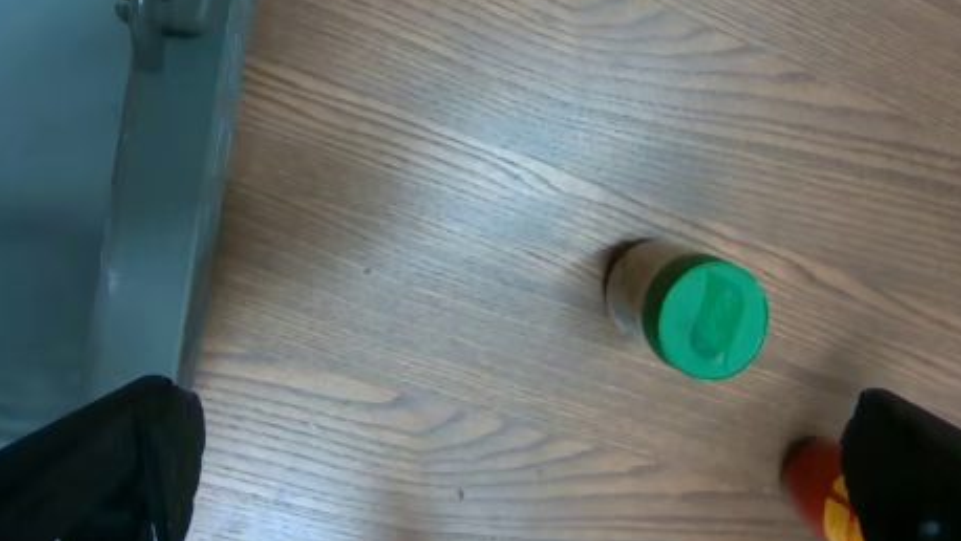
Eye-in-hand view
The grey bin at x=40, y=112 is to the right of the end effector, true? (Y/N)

N

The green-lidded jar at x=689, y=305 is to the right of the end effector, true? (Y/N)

Y

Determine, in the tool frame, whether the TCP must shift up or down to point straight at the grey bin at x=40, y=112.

down

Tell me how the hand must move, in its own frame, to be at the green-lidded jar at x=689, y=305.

right 91 mm, down 147 mm and forward 224 mm

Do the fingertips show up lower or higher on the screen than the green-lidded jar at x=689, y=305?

lower

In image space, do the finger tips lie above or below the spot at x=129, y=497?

above

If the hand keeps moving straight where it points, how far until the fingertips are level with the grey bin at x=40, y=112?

about 267 mm

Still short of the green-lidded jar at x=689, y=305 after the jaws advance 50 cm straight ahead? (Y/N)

N

